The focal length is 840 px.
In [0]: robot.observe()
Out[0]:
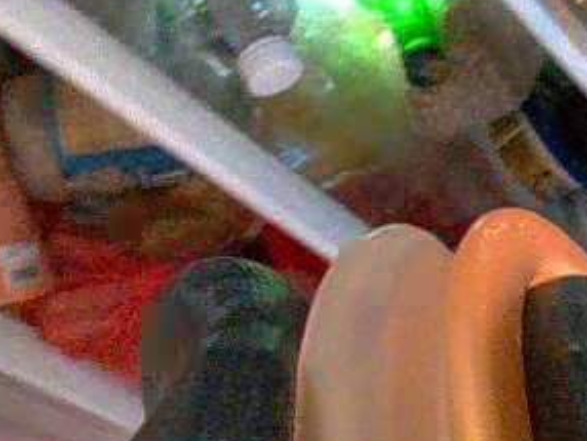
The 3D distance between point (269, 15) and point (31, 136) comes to 17.1 centimeters.
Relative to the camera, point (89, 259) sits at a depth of 52.5 centimeters.
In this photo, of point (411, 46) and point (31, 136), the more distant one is point (411, 46).
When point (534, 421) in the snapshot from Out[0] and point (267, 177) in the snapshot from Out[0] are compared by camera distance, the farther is point (267, 177) in the snapshot from Out[0].
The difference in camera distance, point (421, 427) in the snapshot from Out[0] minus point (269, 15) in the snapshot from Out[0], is -34.5 centimeters.
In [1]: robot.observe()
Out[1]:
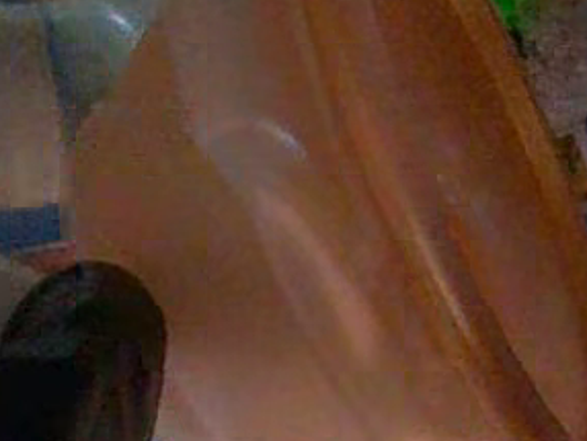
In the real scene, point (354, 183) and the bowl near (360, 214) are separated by 0.3 centimeters, point to point.
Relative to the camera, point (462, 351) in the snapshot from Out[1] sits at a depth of 8.3 centimeters.
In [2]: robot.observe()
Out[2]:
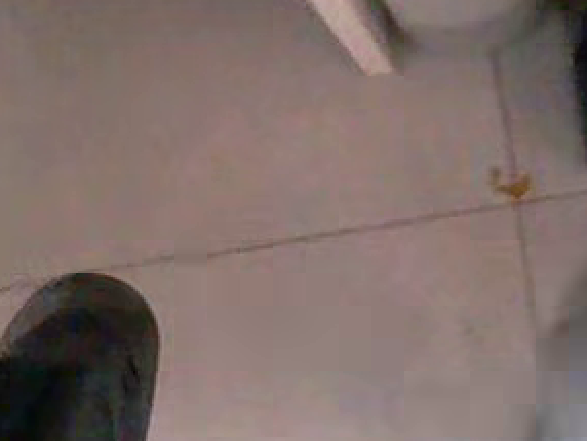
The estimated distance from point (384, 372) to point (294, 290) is 8.7 centimeters.
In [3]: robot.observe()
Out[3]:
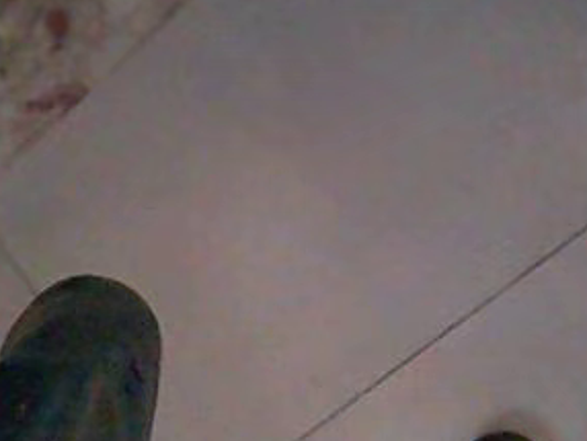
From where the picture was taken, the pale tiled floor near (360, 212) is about 64.1 centimeters away.
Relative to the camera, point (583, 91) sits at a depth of 62.3 centimeters.
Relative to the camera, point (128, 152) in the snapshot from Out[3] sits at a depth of 67.1 centimeters.
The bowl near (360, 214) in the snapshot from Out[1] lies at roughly 8.0 centimeters from the camera.
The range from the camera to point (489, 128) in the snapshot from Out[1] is 17.1 centimeters.
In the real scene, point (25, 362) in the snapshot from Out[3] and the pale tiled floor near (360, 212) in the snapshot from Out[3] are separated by 56.8 centimeters, point to point.
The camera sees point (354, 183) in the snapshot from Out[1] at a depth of 7.9 centimeters.
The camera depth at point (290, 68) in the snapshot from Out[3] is 65.4 centimeters.
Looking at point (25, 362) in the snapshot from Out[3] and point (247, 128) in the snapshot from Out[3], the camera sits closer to point (25, 362) in the snapshot from Out[3].
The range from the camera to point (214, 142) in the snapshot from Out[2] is 62.1 centimeters.
